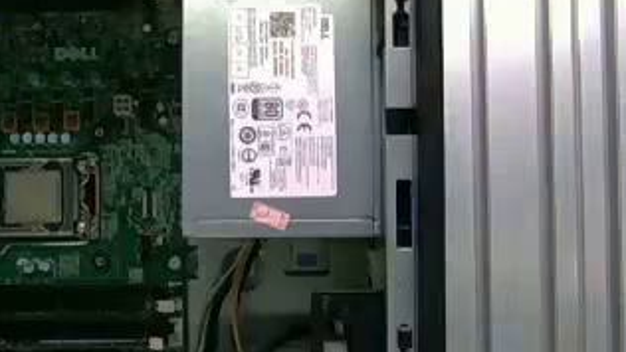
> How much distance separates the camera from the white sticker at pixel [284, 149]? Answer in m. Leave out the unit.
0.316
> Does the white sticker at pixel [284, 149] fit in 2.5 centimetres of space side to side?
No.
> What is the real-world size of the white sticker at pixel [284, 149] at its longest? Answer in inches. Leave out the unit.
3.0
